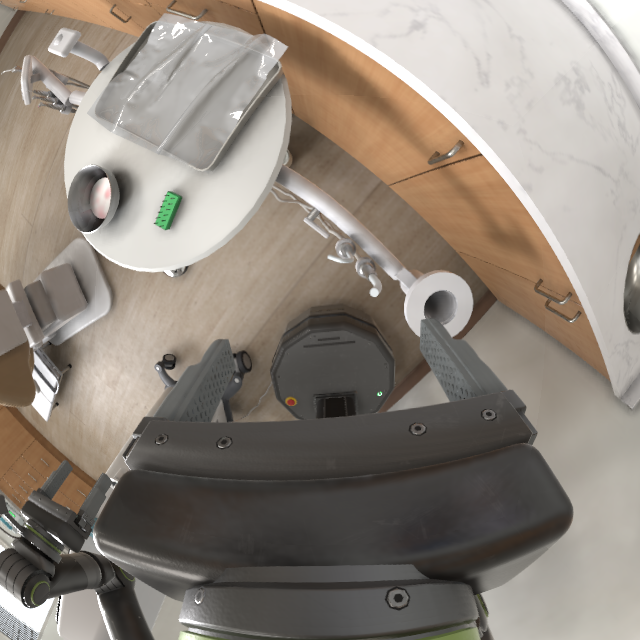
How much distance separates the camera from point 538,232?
37.9 cm

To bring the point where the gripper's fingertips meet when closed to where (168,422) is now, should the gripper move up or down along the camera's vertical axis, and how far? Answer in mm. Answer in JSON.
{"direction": "down", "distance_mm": 18}

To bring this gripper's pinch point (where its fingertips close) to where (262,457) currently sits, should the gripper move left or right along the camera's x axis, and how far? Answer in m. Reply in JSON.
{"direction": "left", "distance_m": 0.017}

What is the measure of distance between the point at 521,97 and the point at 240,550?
1.616 ft

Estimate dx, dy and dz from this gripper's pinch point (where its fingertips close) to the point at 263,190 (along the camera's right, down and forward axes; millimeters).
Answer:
(-86, -206, 226)

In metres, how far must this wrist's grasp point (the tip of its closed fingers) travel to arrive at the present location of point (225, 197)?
0.34

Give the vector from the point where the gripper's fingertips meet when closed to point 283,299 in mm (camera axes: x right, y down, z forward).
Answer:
(-167, -106, 1120)

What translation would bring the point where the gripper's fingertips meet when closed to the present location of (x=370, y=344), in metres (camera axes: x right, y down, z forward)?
(0.187, 0.078, 0.905)

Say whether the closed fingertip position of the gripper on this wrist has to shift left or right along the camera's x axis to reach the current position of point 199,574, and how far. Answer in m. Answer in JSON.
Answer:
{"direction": "left", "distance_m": 0.026}

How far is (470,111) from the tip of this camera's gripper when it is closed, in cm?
34.3

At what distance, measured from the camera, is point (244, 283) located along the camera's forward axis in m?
1.26

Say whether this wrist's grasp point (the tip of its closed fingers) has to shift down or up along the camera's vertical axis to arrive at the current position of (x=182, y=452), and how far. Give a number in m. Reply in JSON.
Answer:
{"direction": "down", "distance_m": 0.021}

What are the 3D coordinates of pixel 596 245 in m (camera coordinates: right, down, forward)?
(0.456, -0.123, 0.305)

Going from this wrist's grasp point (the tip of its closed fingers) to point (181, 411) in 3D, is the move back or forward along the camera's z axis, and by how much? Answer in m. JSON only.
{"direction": "back", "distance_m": 0.061}

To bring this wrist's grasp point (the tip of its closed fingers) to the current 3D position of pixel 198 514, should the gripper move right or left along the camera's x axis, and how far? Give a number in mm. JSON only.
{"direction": "left", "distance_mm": 29}

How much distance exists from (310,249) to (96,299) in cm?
122.6

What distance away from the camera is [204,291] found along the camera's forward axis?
1.27 meters

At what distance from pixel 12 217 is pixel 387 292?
8.331ft

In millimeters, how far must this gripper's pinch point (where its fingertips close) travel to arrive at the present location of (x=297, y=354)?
939

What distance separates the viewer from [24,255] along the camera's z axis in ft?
3.88
